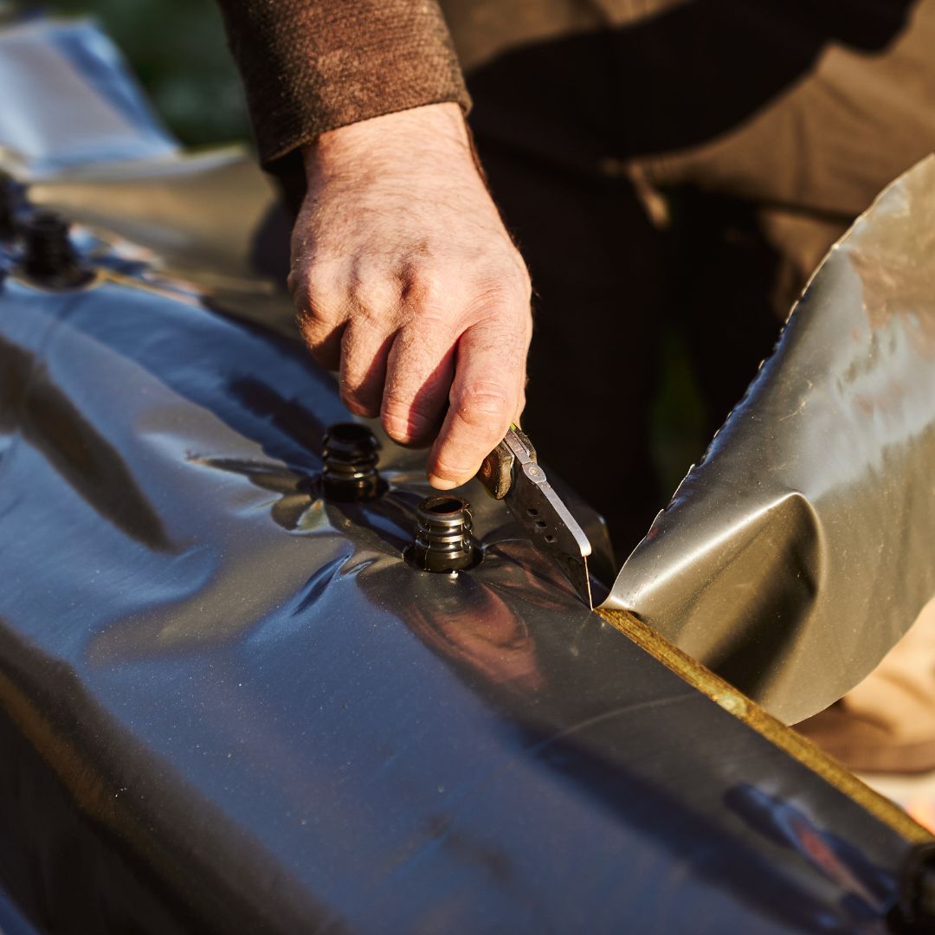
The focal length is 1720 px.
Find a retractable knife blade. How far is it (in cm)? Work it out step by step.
Pixel: (538, 507)
Opposite edges: (498, 446), (593, 607)
Apparent size = √((593 − 498)² + (607 − 446)²) = 187 px
Actual size ≈ 6.5 cm
Depth = focal length × actual size / apparent size = 1720 × 6.5 / 187 = 59.8 cm
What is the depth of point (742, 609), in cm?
60.3
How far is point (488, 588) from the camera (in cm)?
58.7
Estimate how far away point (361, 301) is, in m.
0.627
